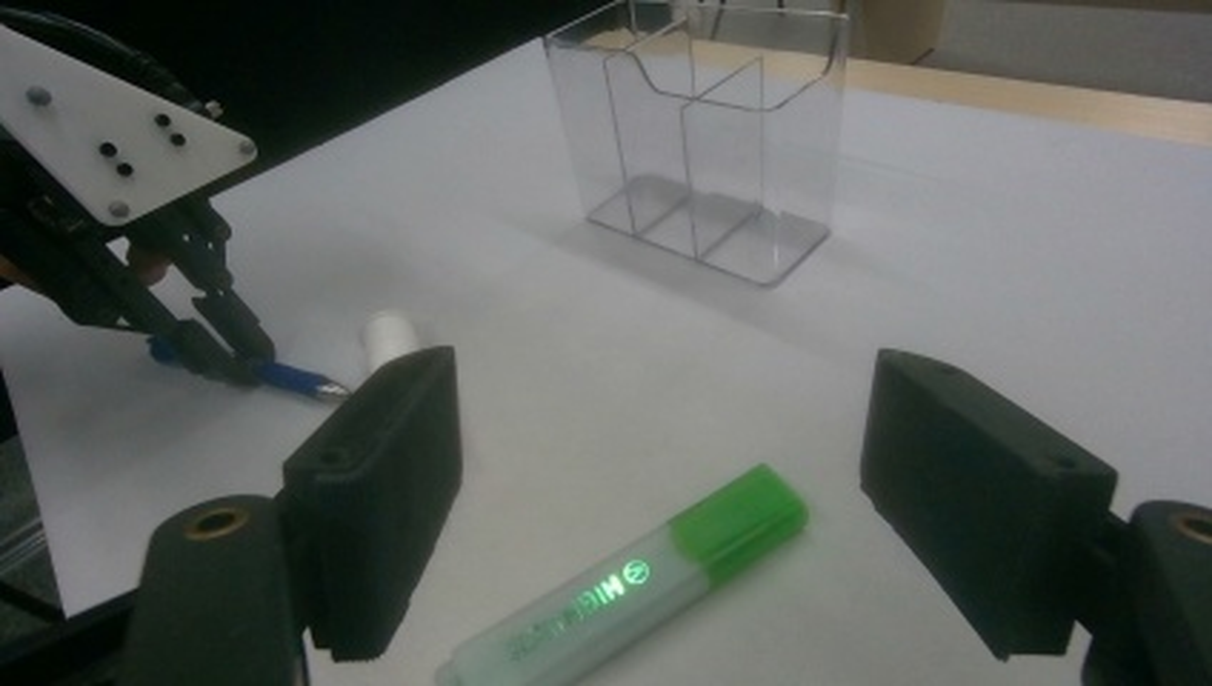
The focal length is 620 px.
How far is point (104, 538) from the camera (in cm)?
24.9
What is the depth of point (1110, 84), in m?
1.674
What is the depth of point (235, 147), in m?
0.252
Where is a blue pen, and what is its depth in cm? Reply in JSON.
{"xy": [278, 375], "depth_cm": 29.1}
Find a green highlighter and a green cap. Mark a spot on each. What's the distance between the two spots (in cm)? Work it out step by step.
Green highlighter: at (578, 624), depth: about 17.7 cm
Green cap: at (750, 515), depth: about 19.3 cm
Gap in the image plane: about 5.9 cm
Depth gap = 19.3 - 17.7 = 1.6 cm
Distance = sqrt(gap in the image plane^2 + depth gap^2) = sqrt(5.9^2 + 1.6^2) = 6.1 cm
